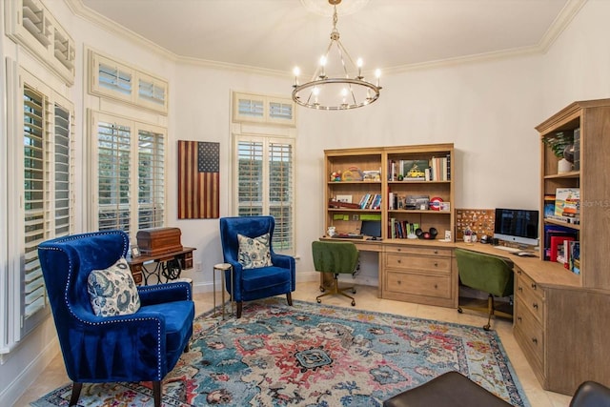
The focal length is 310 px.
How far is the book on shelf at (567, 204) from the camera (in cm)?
261.9
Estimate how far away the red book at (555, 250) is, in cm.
290.4
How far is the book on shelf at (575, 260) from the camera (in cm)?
255.7
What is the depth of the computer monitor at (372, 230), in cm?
460.2
